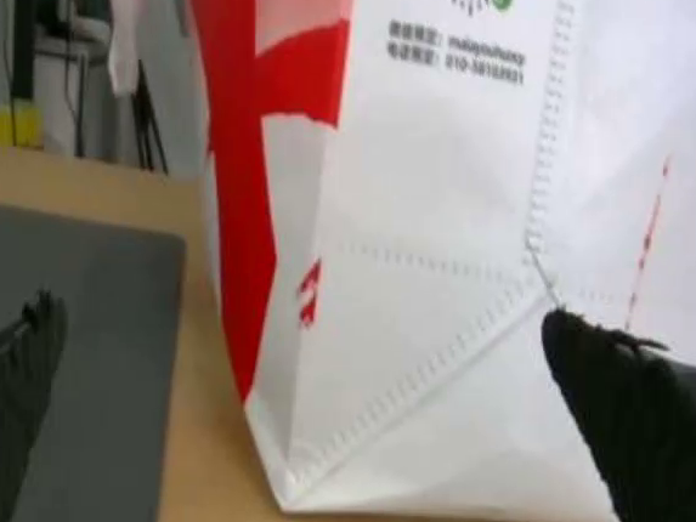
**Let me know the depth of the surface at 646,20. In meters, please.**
0.274 meters.

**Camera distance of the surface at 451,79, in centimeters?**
25.7 centimeters.

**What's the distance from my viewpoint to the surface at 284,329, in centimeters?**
26.5 centimeters.

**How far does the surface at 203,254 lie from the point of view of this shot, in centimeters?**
55.5 centimeters.

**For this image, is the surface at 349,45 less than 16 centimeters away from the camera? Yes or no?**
No.

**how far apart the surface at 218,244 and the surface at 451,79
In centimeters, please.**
13.0 centimeters.

